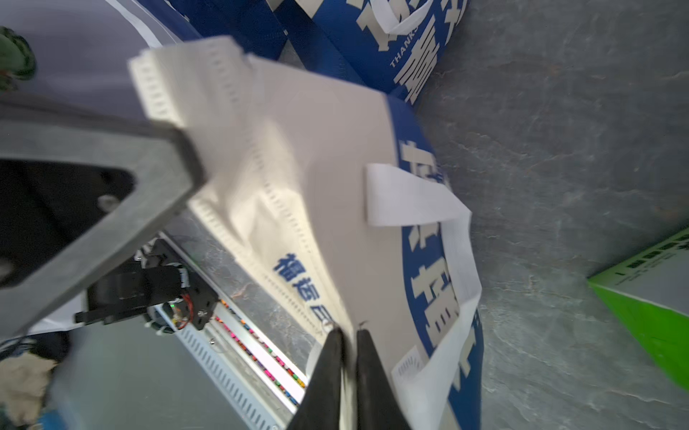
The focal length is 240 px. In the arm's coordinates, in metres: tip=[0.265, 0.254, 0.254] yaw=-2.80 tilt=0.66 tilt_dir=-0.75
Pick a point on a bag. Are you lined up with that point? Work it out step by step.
Bag: at (374, 42)
Spot straight below the gripper: (409, 271)
Offset right in the picture ≈ -0.012 m
Offset up in the picture ≈ 0.200 m
Picture right, in the arm's axes = (cos(yaw), sin(yaw)) = (cos(-2.80), sin(-2.80)) = (-0.942, -0.335)
Picture up, in the arm's axes = (-sin(yaw), cos(yaw)) = (0.335, -0.942)
Move = offset right × picture right + offset up × picture up = -0.012 × (-0.942, -0.335) + 0.200 × (0.335, -0.942) = (0.078, -0.184) m
Goal = tip + move = (0.265, 0.254) + (0.078, -0.184) = (0.343, 0.070) m
Distance to move = √(0.078² + (-0.184)²) = 0.200 m
Lined up (within 0.02 m)? 0.200 ≥ 0.02, so no
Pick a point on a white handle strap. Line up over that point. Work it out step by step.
White handle strap: at (393, 27)
Spot straight below the gripper: (409, 271)
Offset right in the picture ≈ 0.004 m
Offset up in the picture ≈ 0.212 m
Picture right, in the arm's axes = (cos(yaw), sin(yaw)) = (cos(-2.80), sin(-2.80)) = (-0.942, -0.335)
Picture up, in the arm's axes = (-sin(yaw), cos(yaw)) = (0.335, -0.942)
Move = offset right × picture right + offset up × picture up = 0.004 × (-0.942, -0.335) + 0.212 × (0.335, -0.942) = (0.067, -0.201) m
Goal = tip + move = (0.265, 0.254) + (0.067, -0.201) = (0.332, 0.053) m
Distance to move = √(0.067² + (-0.201)²) = 0.212 m
Lined up already (within 0.02 m)? 0.212 ≥ 0.02, so no
